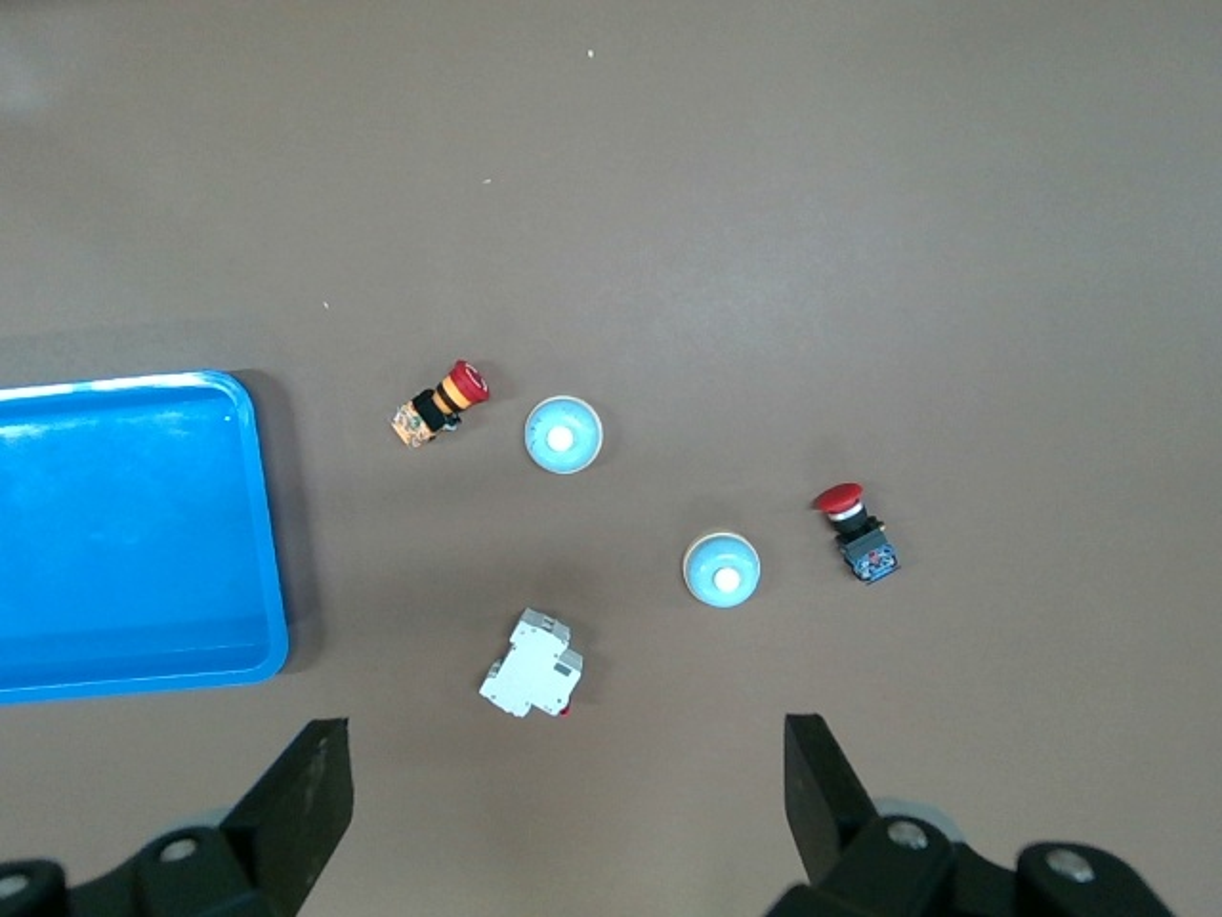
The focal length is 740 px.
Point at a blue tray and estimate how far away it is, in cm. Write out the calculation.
Location: (138, 553)
Opposite edges: (120, 380), (145, 690)
Span in the image = sqrt((145 - 120)^2 + (690 - 380)^2) = 311 px
True span: about 25.9 cm
Distance = focal length * true span / span in the image = 740 * 25.9 / 311 = 61.6 cm
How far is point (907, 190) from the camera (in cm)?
58.3
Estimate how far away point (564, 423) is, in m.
0.58
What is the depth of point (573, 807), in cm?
65.6
